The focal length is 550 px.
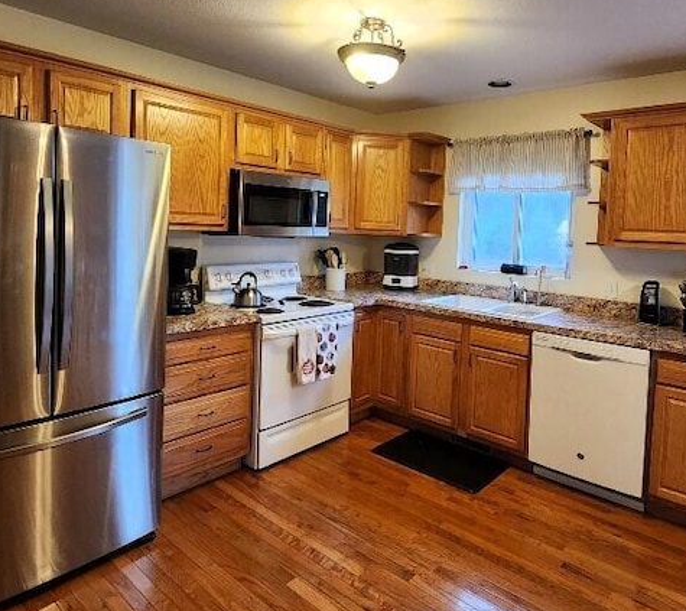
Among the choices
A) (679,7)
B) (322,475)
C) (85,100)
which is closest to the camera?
(679,7)

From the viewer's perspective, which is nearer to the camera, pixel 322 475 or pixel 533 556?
pixel 533 556

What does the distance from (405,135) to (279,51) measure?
1202mm

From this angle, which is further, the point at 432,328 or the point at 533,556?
the point at 432,328

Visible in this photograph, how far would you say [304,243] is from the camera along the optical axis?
4260mm

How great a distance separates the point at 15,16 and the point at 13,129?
1255 millimetres

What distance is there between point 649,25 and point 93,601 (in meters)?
3.38

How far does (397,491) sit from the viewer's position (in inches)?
118

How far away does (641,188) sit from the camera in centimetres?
294

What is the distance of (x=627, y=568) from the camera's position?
2.32 metres

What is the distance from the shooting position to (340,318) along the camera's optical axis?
3583 millimetres

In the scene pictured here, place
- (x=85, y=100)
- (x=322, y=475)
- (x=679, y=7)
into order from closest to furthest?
1. (x=679, y=7)
2. (x=85, y=100)
3. (x=322, y=475)

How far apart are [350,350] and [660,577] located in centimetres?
213

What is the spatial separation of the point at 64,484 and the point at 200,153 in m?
1.83

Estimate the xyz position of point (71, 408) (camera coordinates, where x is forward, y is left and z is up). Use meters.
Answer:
(2.21, 1.04, -0.39)

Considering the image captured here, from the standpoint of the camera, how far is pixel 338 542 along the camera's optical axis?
2.52 m

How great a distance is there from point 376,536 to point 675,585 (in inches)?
50.3

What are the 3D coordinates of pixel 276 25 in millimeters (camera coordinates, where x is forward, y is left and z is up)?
(2776, 327, 1402)

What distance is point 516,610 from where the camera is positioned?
2.07 m

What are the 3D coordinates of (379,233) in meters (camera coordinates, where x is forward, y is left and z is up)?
(4.19, -0.28, 0.55)

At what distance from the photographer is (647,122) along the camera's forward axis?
9.46 feet

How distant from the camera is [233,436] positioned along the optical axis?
3.11 m

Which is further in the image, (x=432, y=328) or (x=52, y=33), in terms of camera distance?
(x=432, y=328)
